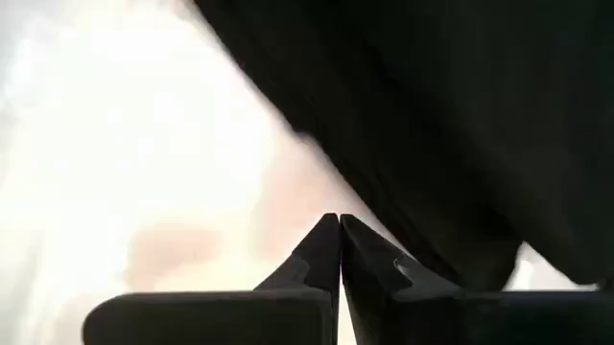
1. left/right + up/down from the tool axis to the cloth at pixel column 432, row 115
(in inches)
2.4 in right, 1.1 in up.
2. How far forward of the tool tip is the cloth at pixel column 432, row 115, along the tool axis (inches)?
3.3 in.
